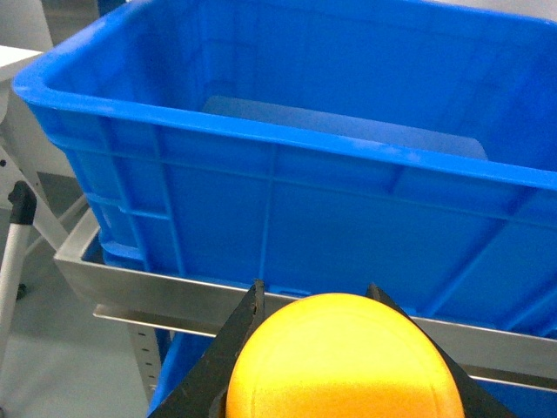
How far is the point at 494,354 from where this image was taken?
0.975 ft

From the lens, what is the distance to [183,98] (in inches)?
16.14

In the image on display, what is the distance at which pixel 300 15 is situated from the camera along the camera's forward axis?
428mm

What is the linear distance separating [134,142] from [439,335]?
0.881ft

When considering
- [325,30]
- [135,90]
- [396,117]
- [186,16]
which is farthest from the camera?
[396,117]

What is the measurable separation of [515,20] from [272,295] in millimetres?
432

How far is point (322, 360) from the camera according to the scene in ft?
0.205

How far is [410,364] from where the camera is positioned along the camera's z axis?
0.203 feet

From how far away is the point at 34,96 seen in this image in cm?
17.6

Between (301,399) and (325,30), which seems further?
(325,30)

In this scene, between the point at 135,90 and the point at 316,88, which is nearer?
the point at 135,90

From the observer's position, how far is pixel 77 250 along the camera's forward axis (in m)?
0.274

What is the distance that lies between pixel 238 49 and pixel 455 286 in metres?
0.393

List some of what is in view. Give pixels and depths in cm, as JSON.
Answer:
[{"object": "yellow button", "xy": [341, 360], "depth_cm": 6.2}, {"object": "blue box", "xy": [287, 200], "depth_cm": 20.8}]

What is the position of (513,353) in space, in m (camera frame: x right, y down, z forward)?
(0.195, 0.116, 0.293)

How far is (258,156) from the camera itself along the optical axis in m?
0.187

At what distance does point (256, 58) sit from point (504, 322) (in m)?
0.415

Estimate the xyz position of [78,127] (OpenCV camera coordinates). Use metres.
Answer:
(-0.112, -0.048, 0.189)
